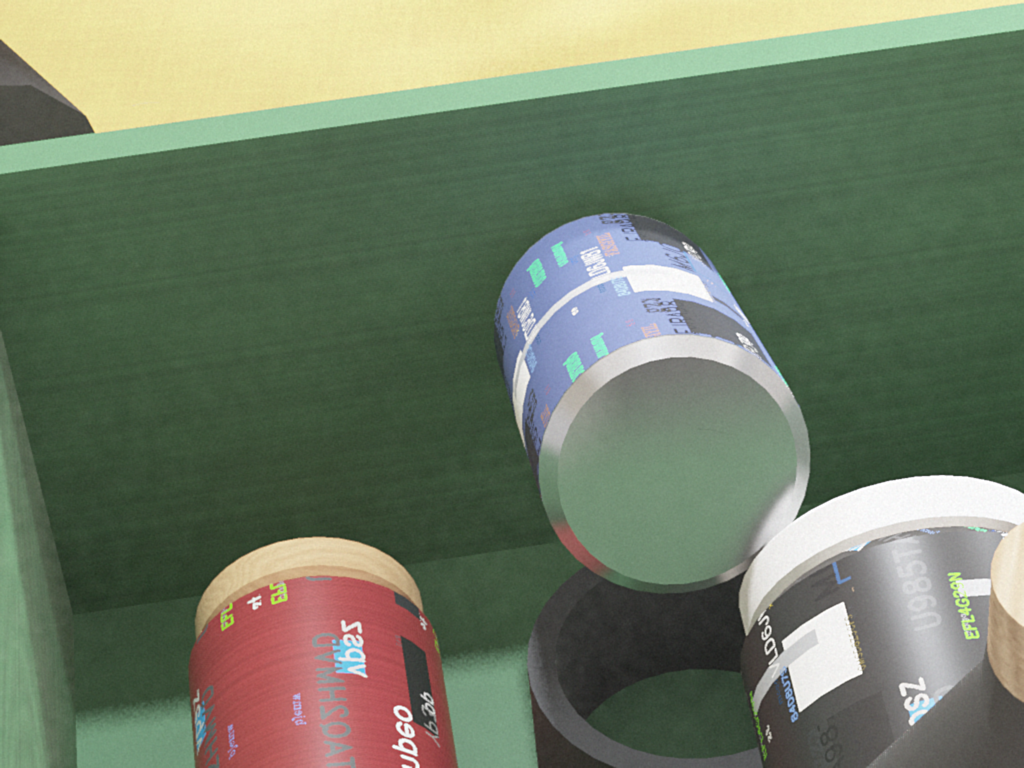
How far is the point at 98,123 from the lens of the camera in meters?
1.065

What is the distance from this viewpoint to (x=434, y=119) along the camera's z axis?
0.767 meters

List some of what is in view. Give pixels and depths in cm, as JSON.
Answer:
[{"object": "can", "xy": [647, 405], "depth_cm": 67.6}]

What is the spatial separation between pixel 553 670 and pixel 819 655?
0.431 ft

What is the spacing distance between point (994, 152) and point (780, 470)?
0.526ft

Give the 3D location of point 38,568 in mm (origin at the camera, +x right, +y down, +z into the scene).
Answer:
(-133, 52, 800)

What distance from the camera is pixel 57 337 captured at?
0.798 m

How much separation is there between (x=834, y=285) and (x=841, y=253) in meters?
0.012

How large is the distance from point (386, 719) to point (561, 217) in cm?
15.1

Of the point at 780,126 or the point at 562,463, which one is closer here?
the point at 562,463

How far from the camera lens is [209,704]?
0.761 meters

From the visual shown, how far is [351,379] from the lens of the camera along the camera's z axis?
32.39 inches

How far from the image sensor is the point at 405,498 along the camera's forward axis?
2.809ft

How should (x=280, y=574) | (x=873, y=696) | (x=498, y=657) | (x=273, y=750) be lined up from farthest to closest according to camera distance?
(x=498, y=657), (x=280, y=574), (x=273, y=750), (x=873, y=696)

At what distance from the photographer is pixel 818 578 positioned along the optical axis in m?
0.665

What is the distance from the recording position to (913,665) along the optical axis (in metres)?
0.641

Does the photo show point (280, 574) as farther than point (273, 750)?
Yes

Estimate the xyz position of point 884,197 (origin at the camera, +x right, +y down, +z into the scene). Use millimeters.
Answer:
(105, -53, 805)
